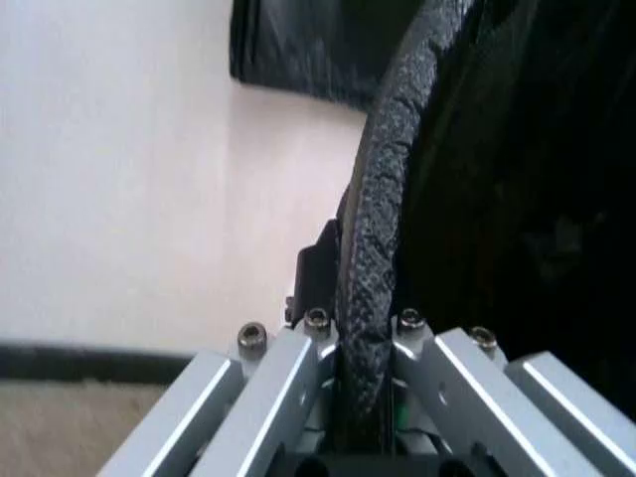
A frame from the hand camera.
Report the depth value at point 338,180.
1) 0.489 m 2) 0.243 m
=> 1
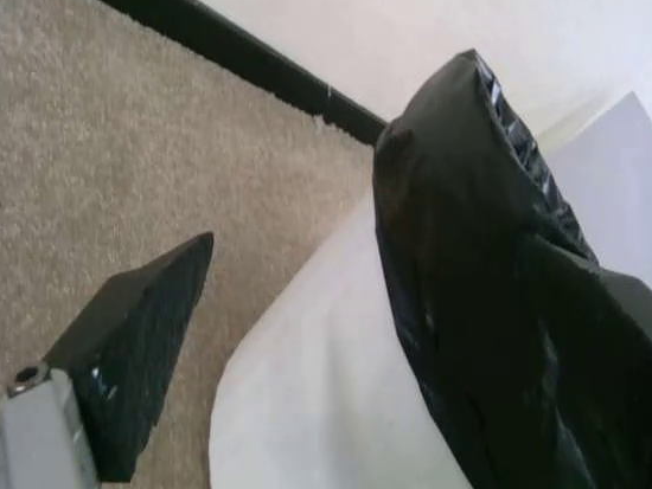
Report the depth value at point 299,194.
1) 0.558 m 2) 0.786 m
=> 1
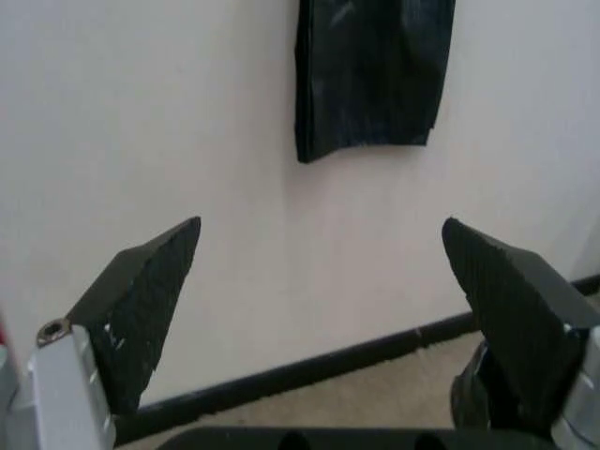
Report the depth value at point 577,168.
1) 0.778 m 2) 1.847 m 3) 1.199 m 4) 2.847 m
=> 1
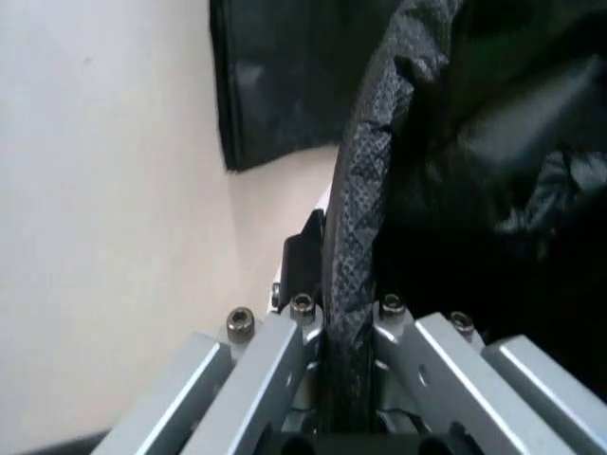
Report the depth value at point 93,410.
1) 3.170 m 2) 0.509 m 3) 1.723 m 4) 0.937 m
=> 2
